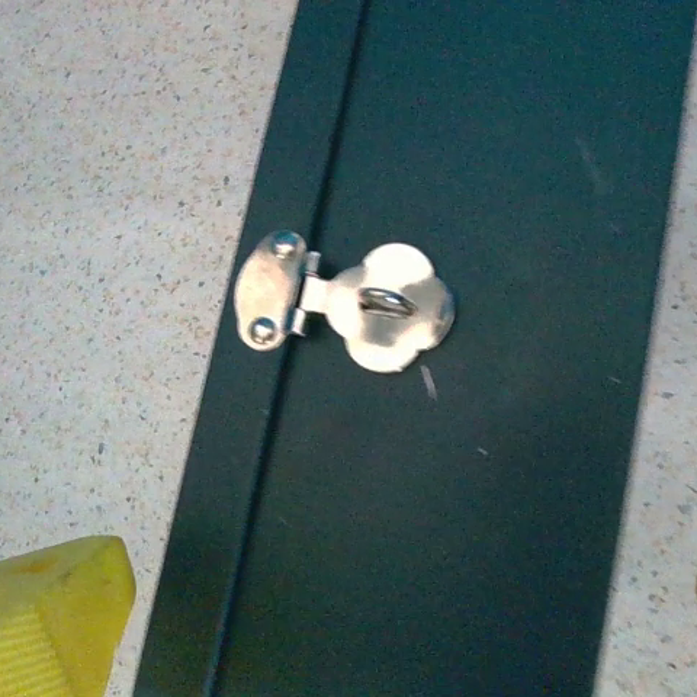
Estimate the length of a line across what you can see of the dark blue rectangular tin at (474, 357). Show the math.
True size ≈ 7.4 cm
Edge pixels: (221, 318), (640, 383)
Size in pixels = √((640 − 221)² + (383 − 318)²) = 424 px
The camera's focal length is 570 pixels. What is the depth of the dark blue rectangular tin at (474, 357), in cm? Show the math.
Depth = focal length × true size / size in pixels = 570 × 7.4 / 424 = 9.9 cm
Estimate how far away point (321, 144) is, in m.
0.108
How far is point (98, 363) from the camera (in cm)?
27.9
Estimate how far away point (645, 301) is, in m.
0.090
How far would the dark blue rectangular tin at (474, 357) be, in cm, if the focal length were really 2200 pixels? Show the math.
Depth = focal length × true size / size in pixels = 2200 × 7.4 / 424 = 38.4 cm
